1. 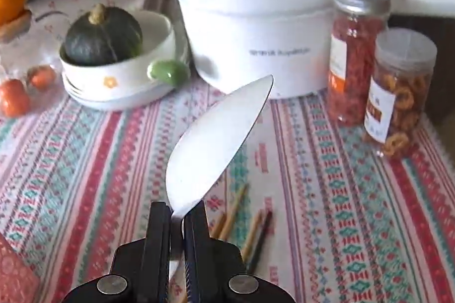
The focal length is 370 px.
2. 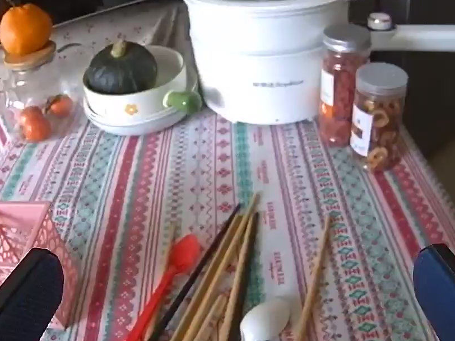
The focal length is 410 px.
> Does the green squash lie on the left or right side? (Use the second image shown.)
left
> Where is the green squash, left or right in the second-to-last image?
left
